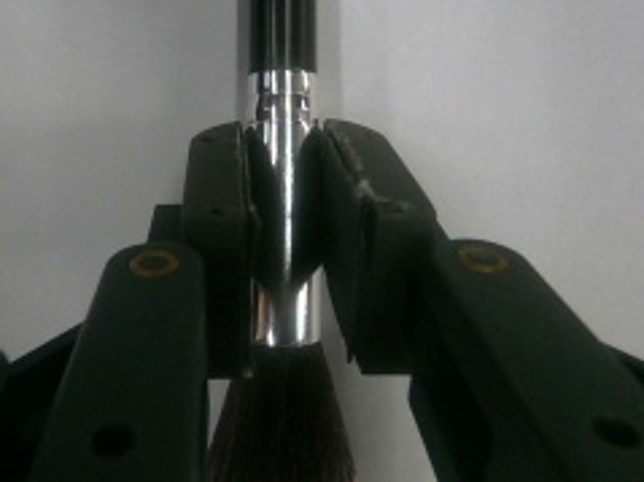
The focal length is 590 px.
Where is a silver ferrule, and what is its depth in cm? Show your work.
Position in the image: (278, 90)
Endpoints: (281, 71), (287, 345)
Span in pixels = √((287 − 281)² + (345 − 71)²) = 274 px
Actual span ≈ 4.5 cm
Depth = focal length × actual span ÷ span in pixels = 590 × 4.5 ÷ 274 = 9.7 cm
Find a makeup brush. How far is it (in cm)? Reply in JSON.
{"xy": [278, 469], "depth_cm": 8.7}
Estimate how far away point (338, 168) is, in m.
0.086
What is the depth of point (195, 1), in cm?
11.4
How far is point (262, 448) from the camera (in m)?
0.088
